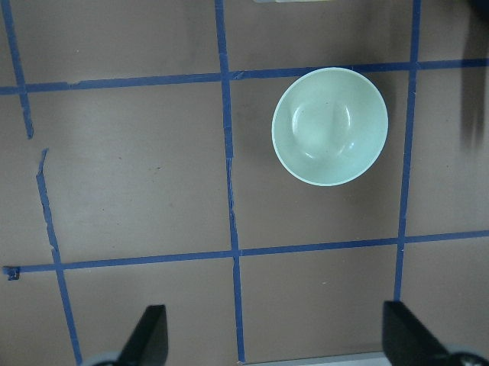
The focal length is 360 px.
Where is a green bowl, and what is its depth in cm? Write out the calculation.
Pixel: (330, 122)
Edge pixels: (330, 68), (330, 185)
Span in the image = 185 - 68 = 117 px
Real span ≈ 13.4 cm
Depth = focal length * real span / span in the image = 360 * 13.4 / 117 = 41.2 cm
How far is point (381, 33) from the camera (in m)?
0.43
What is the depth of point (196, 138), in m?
0.46
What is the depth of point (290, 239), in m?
0.50
